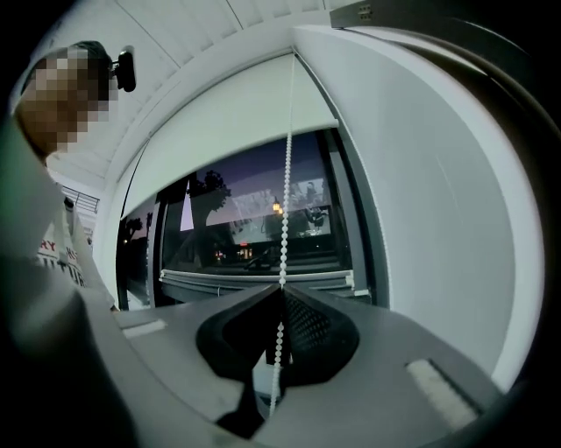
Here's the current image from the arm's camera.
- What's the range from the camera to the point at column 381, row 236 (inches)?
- 9.8 in.
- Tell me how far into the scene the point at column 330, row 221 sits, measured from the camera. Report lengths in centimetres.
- 33.8 cm.
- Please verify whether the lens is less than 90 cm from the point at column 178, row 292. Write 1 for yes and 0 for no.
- 1
